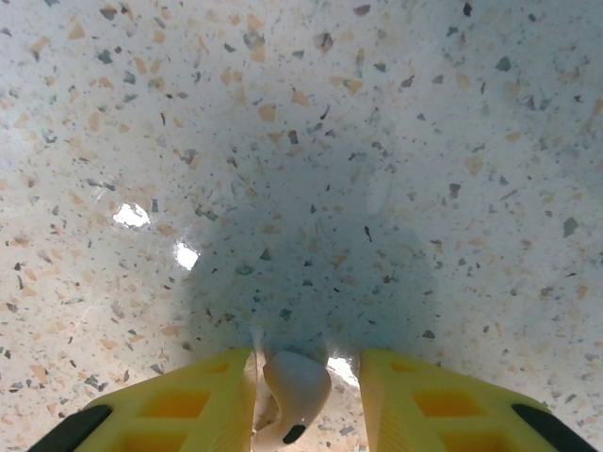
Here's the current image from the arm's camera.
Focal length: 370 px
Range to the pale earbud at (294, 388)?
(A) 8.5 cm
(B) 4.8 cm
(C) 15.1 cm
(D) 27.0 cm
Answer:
(A) 8.5 cm
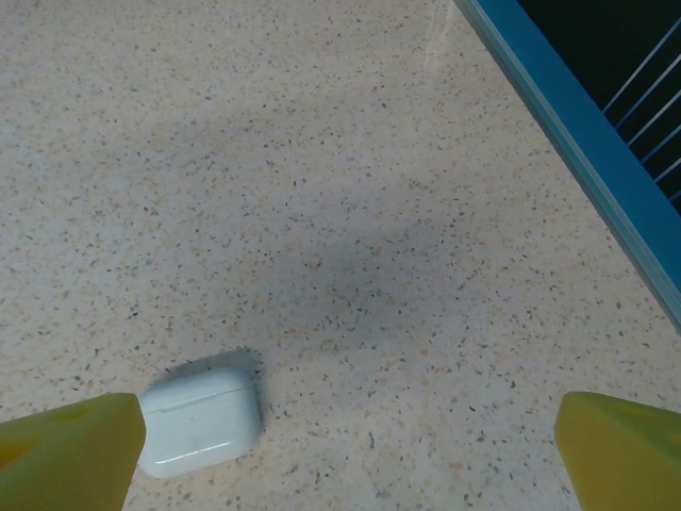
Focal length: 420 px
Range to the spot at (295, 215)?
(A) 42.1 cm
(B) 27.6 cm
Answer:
(B) 27.6 cm
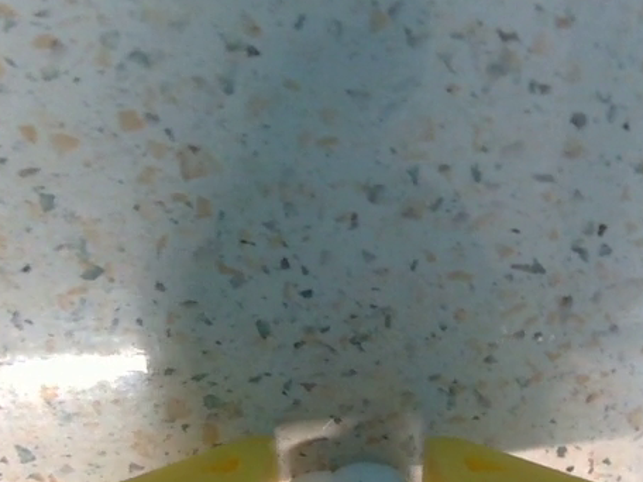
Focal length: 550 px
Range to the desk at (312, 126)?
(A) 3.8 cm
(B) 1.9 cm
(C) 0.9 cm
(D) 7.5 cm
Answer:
(D) 7.5 cm
